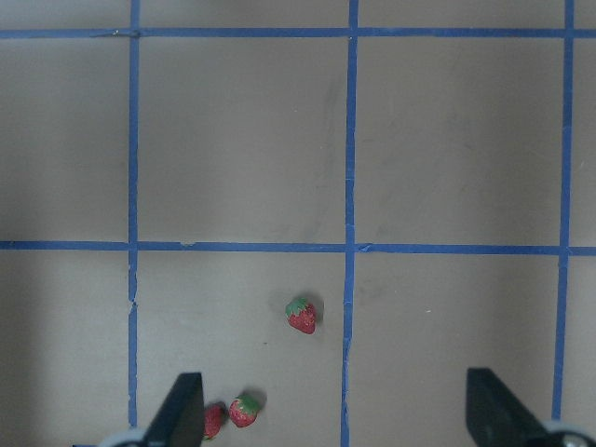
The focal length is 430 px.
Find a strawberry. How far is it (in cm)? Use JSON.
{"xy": [301, 312], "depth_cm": 45.4}
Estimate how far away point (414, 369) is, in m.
0.483
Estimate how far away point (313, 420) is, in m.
0.489
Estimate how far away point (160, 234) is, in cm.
48.2
